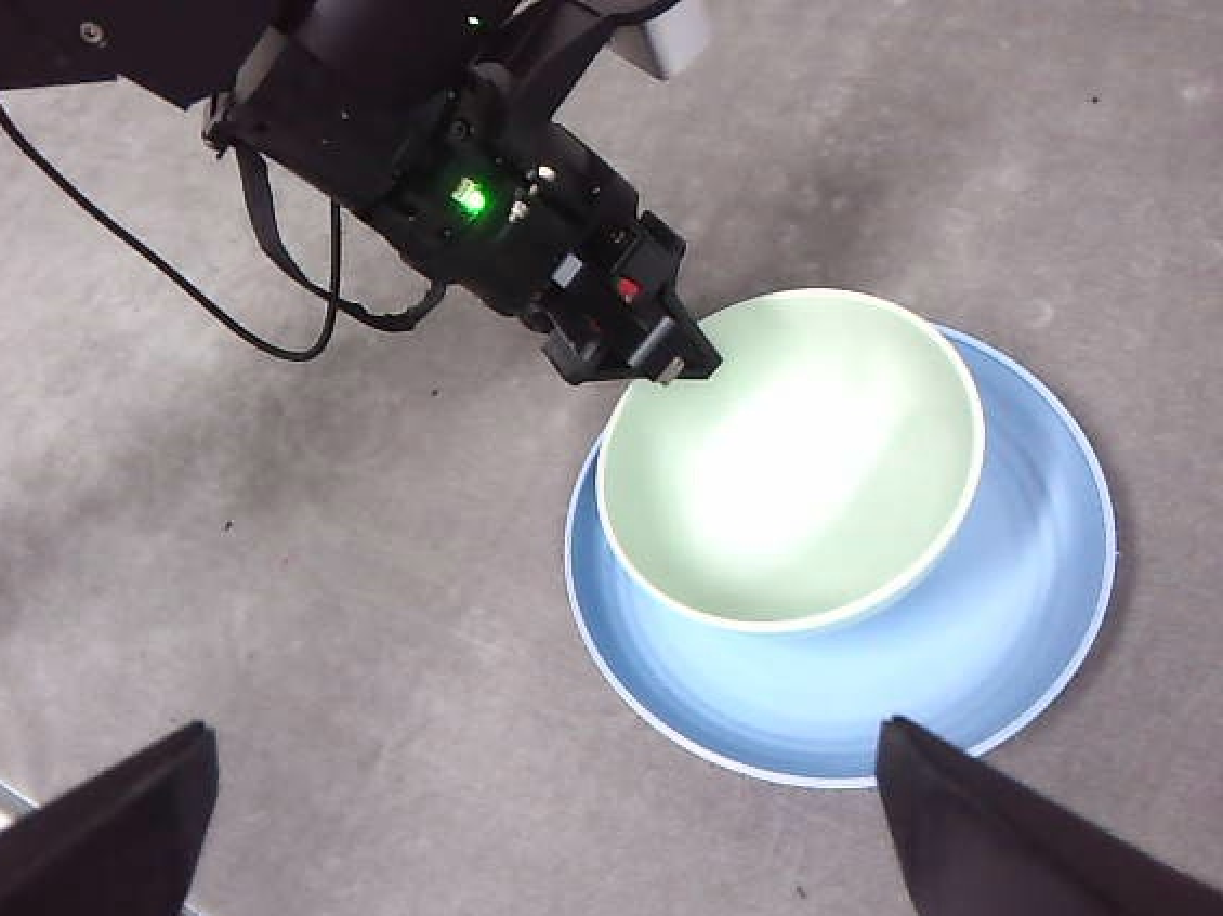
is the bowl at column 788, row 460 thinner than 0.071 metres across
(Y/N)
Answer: N.
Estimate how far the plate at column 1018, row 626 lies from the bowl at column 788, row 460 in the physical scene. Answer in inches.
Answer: roughly 4.1 inches
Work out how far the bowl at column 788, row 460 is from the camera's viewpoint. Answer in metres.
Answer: Approximately 0.399 metres.
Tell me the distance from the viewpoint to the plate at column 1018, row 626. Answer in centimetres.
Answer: Close to 35.4 centimetres.
